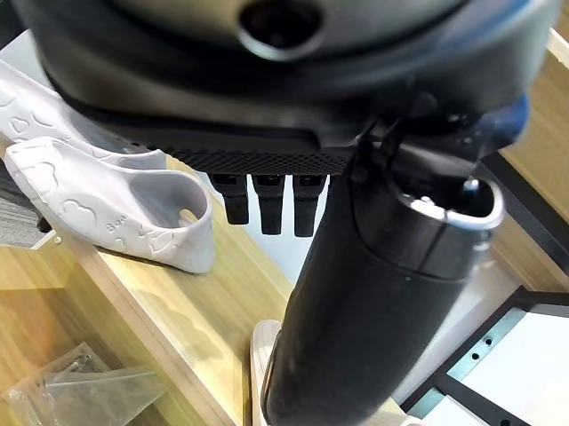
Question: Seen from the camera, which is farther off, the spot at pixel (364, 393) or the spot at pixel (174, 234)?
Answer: The spot at pixel (174, 234).

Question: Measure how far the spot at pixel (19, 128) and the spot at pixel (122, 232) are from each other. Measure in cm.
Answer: 10.1 cm.

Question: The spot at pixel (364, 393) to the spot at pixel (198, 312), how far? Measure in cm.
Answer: 17.7 cm.

